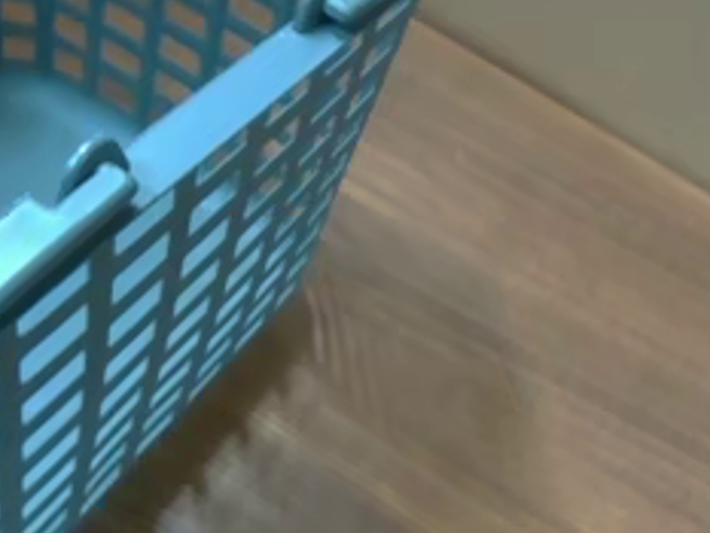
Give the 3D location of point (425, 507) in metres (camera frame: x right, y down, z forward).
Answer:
(0.037, 0.126, 0.509)

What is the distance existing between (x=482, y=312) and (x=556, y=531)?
150 mm

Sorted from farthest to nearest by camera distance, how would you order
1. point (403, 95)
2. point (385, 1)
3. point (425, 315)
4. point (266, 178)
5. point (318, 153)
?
1. point (403, 95)
2. point (425, 315)
3. point (318, 153)
4. point (266, 178)
5. point (385, 1)

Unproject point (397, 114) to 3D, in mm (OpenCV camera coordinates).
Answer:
(33, -105, 713)

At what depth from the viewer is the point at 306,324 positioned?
0.57 m

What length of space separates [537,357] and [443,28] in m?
0.31

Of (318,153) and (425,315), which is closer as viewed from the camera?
(318,153)

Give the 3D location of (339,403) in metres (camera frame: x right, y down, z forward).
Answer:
(-0.007, 0.075, 0.542)

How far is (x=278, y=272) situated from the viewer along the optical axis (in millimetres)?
469

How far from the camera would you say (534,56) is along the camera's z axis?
75.8 centimetres

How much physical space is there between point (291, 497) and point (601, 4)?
1.372ft

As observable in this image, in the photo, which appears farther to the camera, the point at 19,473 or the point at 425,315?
the point at 425,315

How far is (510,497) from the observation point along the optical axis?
521 mm

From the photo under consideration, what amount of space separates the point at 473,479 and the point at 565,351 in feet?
0.39

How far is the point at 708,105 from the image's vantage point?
2.285 ft

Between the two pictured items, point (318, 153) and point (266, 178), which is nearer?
point (266, 178)

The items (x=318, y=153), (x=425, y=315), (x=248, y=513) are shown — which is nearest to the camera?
(x=318, y=153)

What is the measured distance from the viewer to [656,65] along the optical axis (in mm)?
702

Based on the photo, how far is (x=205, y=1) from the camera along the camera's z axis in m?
0.52

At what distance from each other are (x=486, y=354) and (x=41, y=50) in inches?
12.02

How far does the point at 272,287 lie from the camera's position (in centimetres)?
47.5

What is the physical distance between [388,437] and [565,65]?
351mm

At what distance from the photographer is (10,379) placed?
267 millimetres
